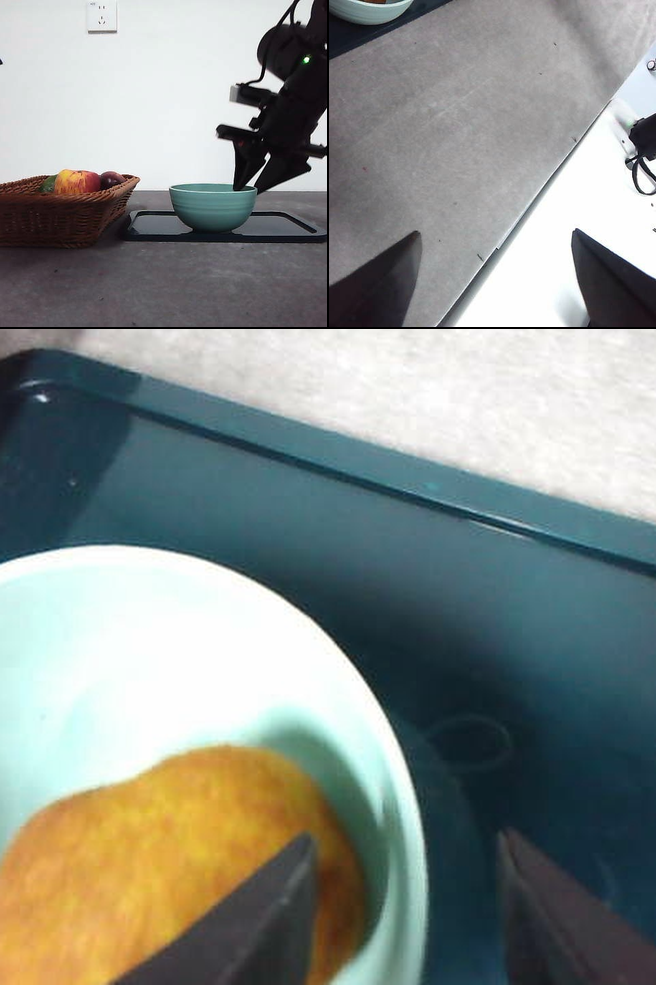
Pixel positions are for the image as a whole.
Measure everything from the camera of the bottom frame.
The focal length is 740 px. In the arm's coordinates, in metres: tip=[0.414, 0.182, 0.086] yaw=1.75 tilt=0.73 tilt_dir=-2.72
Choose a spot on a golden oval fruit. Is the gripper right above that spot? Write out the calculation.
Golden oval fruit: at (144, 881)
Going straight down, the gripper lands at: (408, 857)
Offset right in the image ≈ -0.045 m
Offset up in the image ≈ -0.004 m
Image right, in the arm's axes = (cos(yaw), sin(yaw)) = (cos(1.75), sin(1.75)) = (-0.178, 0.984)
Image up, in the arm's axes = (-sin(yaw), cos(yaw)) = (-0.984, -0.178)
Move = offset right * image right + offset up * image up = -0.045 * (-0.178, 0.984) + (-0.004) * (-0.984, -0.178) = (0.012, -0.044) m
Target = tip + move = (0.414, 0.182) + (0.012, -0.044) = (0.426, 0.138) m
Distance to move = sqrt(0.012^2 + (-0.044)^2) = 0.046 m
Lined up (within 0.02 m)? 0.046 >= 0.02, so no
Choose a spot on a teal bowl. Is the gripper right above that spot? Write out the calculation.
Teal bowl: at (61, 665)
Going straight down, the gripper lands at: (408, 857)
Offset right in the image ≈ -0.079 m
Offset up in the image ≈ 0.043 m
Image right, in the arm's axes = (cos(yaw), sin(yaw)) = (cos(1.75), sin(1.75)) = (-0.178, 0.984)
Image up, in the arm's axes = (-sin(yaw), cos(yaw)) = (-0.984, -0.178)
Move = offset right * image right + offset up * image up = -0.079 * (-0.178, 0.984) + 0.043 * (-0.984, -0.178) = (-0.028, -0.085) m
Target = tip + move = (0.414, 0.182) + (-0.028, -0.085) = (0.386, 0.097) m
Distance to move = sqrt((-0.028)^2 + (-0.085)^2) = 0.089 m
Lined up (within 0.02 m)? 0.089 >= 0.02, so no
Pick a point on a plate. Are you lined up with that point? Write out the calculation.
Plate: at (655, 714)
Going straight down, the gripper lands at: (408, 857)
Offset right in the image ≈ 0.047 m
Offset up in the image ≈ 0.035 m
Image right, in the arm's axes = (cos(yaw), sin(yaw)) = (cos(1.75), sin(1.75)) = (-0.178, 0.984)
Image up, in the arm's axes = (-sin(yaw), cos(yaw)) = (-0.984, -0.178)
Move = offset right * image right + offset up * image up = 0.047 * (-0.178, 0.984) + 0.035 * (-0.984, -0.178) = (-0.043, 0.040) m
Target = tip + move = (0.414, 0.182) + (-0.043, 0.040) = (0.371, 0.222) m
Distance to move = sqrt((-0.043)^2 + 0.040^2) = 0.059 m
Lined up (within 0.02 m)? 0.059 >= 0.02, so no
